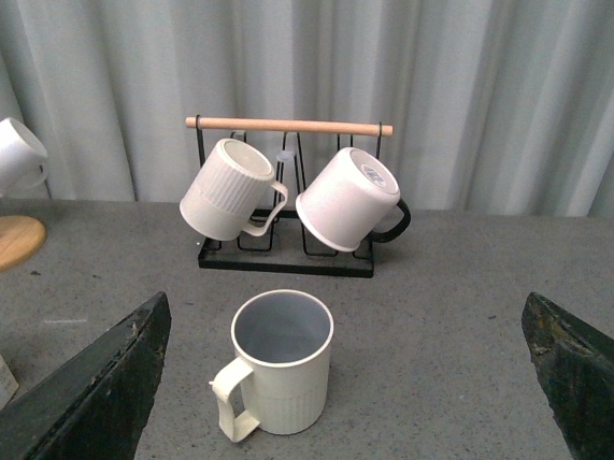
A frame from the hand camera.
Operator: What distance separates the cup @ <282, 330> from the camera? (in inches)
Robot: Approximately 16.0 in.
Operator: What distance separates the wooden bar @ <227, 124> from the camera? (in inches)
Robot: Approximately 20.5 in.
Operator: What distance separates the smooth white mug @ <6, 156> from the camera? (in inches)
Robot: Approximately 20.1 in.
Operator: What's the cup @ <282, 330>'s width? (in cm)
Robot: roughly 7.8 cm
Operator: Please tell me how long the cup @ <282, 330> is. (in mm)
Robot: I make the cup @ <282, 330> about 116 mm.
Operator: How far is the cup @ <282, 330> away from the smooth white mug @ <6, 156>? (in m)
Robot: Close to 0.394 m.
